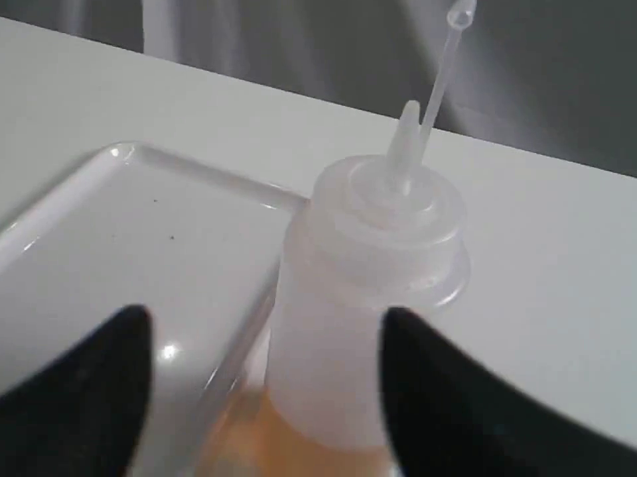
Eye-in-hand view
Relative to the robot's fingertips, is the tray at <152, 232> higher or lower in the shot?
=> higher
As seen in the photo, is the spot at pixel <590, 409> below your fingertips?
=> yes
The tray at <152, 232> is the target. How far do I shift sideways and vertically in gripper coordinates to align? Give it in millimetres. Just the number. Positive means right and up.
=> (-85, -99)
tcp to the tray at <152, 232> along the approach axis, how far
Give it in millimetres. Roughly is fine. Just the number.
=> 304
